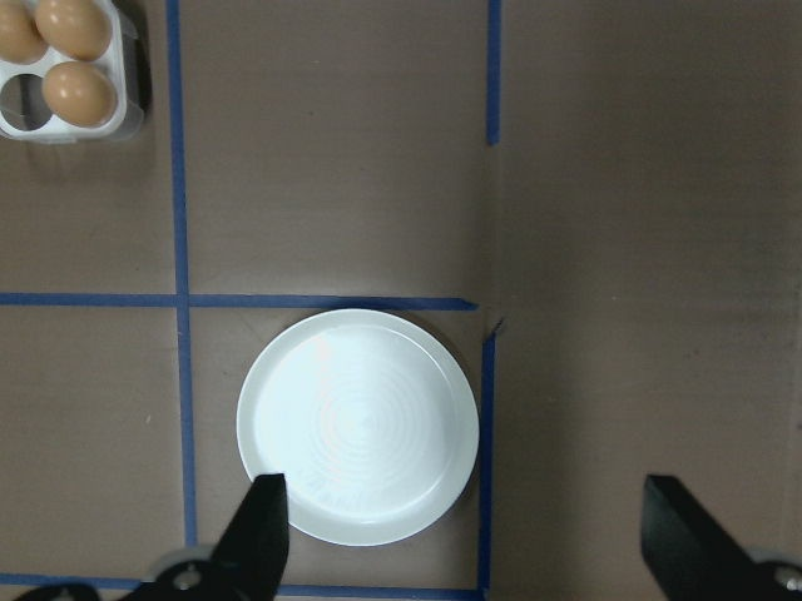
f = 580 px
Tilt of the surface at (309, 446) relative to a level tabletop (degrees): 2
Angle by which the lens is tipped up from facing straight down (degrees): 6
